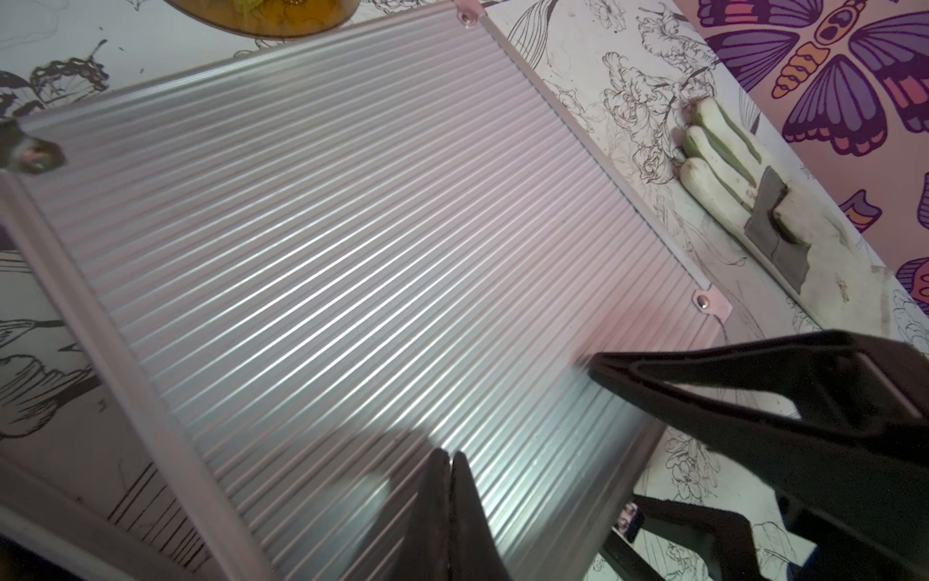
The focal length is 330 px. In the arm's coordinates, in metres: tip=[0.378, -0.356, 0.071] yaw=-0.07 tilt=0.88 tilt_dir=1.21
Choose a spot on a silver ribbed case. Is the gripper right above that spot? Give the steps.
Silver ribbed case: at (340, 247)
Spot straight below the gripper: (451, 469)
Gap right in the picture ≈ -0.037 m
Gap up in the picture ≈ 0.062 m
Picture right, in the arm's axes = (cos(yaw), sin(yaw)) = (cos(-0.07), sin(-0.07)) = (0.998, -0.070)
Picture up, in the arm's axes = (-sin(yaw), cos(yaw)) = (0.070, 0.998)
Move = gap right · picture right + gap up · picture up = -0.037 · (0.998, -0.070) + 0.062 · (0.070, 0.998) = (-0.033, 0.064) m
Target = tip + move = (0.378, -0.356) + (-0.033, 0.064) = (0.345, -0.292) m
Length of the move = √((-0.033)² + 0.064²) = 0.072 m
Lined up (within 0.02 m)? 0.072 ≥ 0.02, so no
